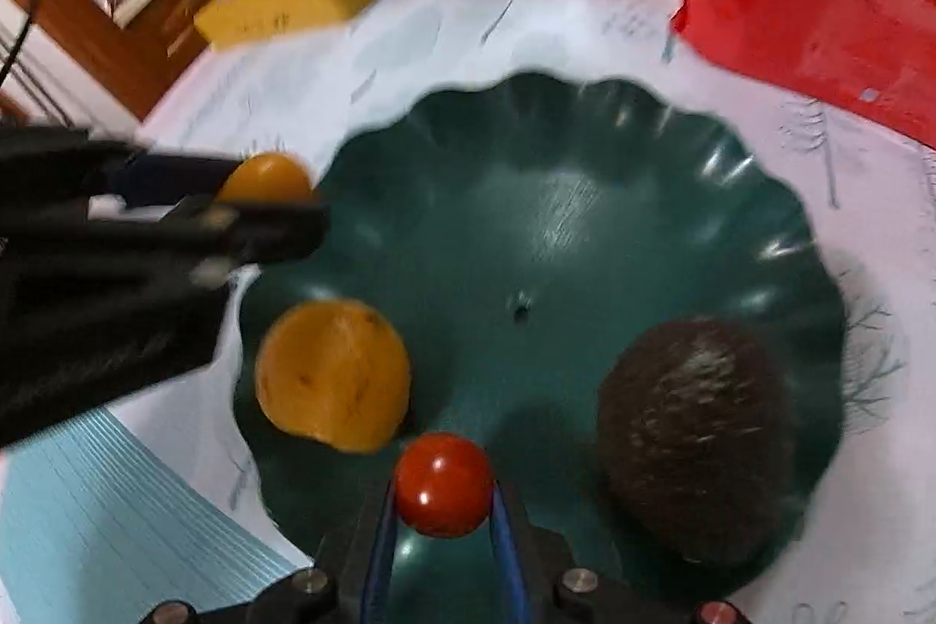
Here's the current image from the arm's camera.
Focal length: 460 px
To correct an aim that landed on the red tomato at 442,473 when the small orange fruit at 270,176 was the target, which way in the image should it move, right or left? left
Shooting from very close at one fixed distance, which of the larger orange at 333,367 or the red tomato at 442,473 would need fewer photos stitched together to cover all of it? the red tomato
Which of the larger orange at 333,367 or the red tomato at 442,473 would be the wrong answer to 'which is smaller in real life?' the larger orange
If the image were mirrored left-to-right, which side would the red tomato at 442,473 be on relative to the small orange fruit at 270,176, left or right? left
